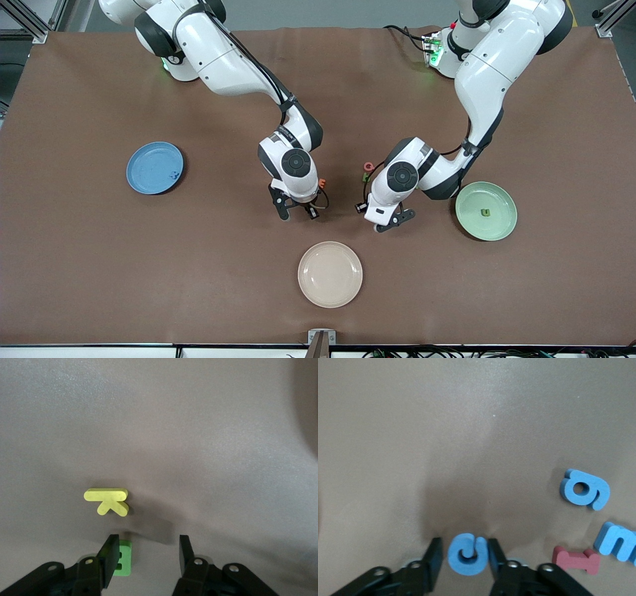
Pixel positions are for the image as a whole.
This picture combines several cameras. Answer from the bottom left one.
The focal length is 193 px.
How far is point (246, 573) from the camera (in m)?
0.103
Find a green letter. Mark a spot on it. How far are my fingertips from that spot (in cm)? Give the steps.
Where the fingertips would meet: at (148, 551), depth ≈ 16.4 cm
Green letter: at (122, 557), depth ≈ 16.5 cm
Ahead = object depth − fingertip depth = 16.5 − 16.4 = 0.1 cm
Right of the fingertips ≈ -2.2 cm
Down from the fingertips ≈ 0.5 cm
Straight-line distance = √(ahead² + right² + down²) = √(0.1² + (-2.2)² + 0.5²) = 2.3 cm
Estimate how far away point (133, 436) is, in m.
0.147
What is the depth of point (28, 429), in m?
0.145
